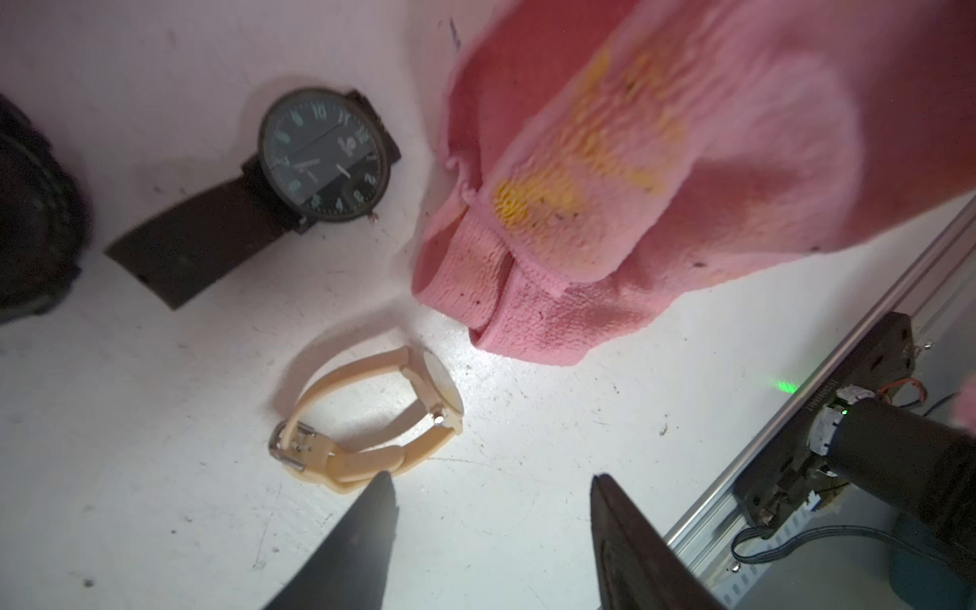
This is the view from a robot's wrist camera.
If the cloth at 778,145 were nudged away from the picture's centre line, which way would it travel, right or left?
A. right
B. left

A

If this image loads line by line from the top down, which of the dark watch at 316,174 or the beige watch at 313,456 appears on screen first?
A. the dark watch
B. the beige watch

A

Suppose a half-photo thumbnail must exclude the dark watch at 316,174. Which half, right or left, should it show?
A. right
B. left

A

